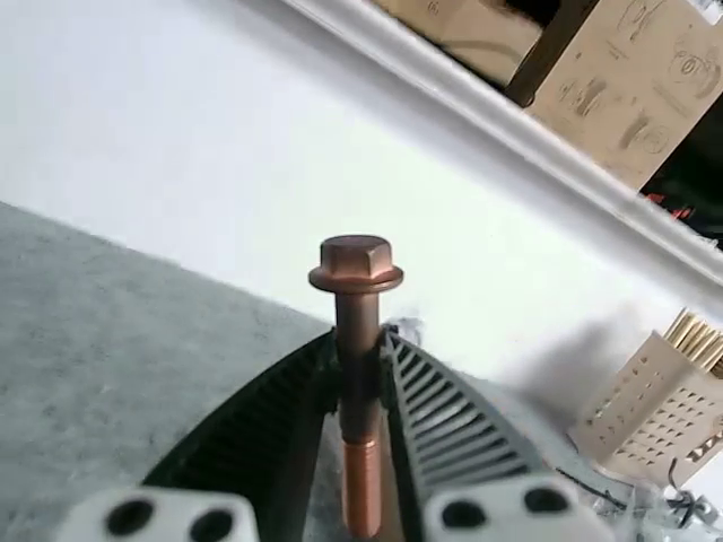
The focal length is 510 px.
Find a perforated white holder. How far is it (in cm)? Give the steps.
Position in the image: (661, 412)
Edge pixels: (617, 475), (698, 365)
Apparent span = sqrt((698 - 617)^2 + (475 - 365)^2) = 137 px
Real span ≈ 15.0 cm
Depth = focal length * real span / apparent span = 510 * 15.0 / 137 = 55.8 cm
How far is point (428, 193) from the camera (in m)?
0.483
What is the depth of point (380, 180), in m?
0.465
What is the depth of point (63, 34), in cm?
35.8
